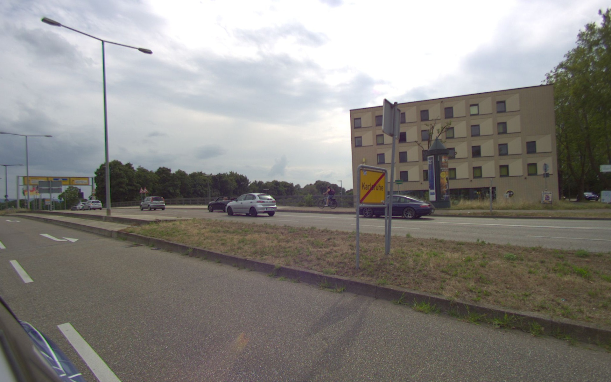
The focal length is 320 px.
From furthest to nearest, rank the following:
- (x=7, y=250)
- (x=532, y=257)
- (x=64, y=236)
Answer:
1. (x=64, y=236)
2. (x=7, y=250)
3. (x=532, y=257)

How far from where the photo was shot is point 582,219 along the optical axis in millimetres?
15863

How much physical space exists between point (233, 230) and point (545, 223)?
1427 centimetres

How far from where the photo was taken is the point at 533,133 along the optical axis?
40.4 m

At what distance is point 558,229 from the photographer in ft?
38.7

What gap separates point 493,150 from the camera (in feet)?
137

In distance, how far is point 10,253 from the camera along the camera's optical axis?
954 cm

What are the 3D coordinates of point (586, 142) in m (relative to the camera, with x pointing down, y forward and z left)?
(-6.15, 42.30, -38.13)

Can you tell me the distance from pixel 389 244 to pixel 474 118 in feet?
140

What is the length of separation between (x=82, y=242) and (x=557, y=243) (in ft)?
49.9

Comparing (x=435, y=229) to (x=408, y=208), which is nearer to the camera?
(x=435, y=229)

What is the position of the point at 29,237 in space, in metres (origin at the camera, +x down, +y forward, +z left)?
(2.01, 13.67, 11.69)

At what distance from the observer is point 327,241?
316 inches

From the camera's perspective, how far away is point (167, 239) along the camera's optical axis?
9.84m

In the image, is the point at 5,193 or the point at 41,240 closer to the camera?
the point at 41,240

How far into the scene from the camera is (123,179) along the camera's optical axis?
79.2 meters

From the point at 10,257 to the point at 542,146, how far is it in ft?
165

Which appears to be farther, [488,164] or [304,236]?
[488,164]

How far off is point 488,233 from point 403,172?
3611 centimetres

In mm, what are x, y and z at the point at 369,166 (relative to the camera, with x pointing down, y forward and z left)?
(-3470, 47092, -10262)

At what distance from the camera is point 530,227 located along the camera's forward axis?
1253 cm

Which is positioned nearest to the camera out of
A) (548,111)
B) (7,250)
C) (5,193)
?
(7,250)

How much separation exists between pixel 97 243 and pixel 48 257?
9.60 feet
